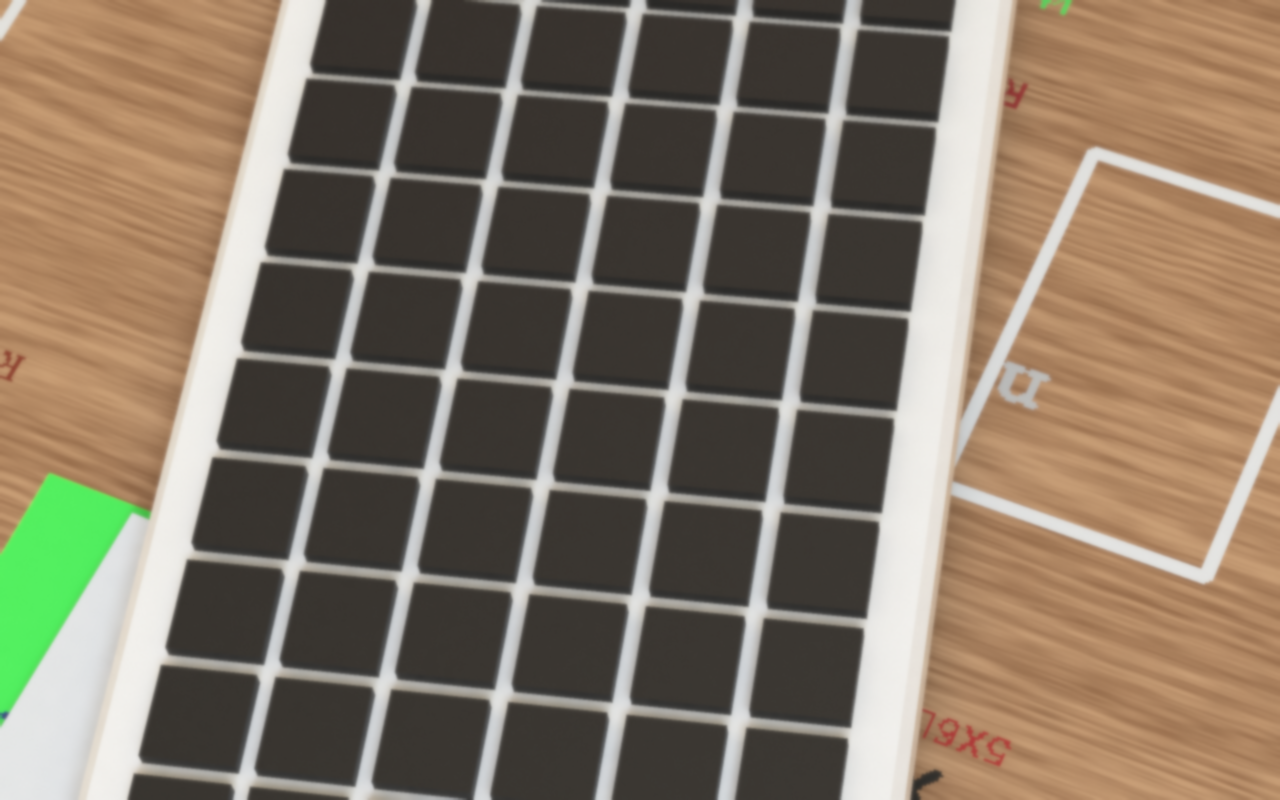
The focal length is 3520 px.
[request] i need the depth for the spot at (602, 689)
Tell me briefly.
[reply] About 554 millimetres from the camera.
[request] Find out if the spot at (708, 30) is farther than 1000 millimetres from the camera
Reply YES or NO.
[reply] NO.
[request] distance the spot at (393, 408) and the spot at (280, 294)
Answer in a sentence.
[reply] That's roughly 31 millimetres.
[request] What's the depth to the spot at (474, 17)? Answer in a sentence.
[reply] It's 620 millimetres away.
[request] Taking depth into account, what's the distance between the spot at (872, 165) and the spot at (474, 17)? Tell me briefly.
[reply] Somewhere around 78 millimetres.
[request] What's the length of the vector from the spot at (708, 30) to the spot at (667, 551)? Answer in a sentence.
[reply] My estimate is 102 millimetres.
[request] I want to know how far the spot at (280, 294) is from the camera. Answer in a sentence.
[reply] The camera is 596 millimetres from the spot at (280, 294).
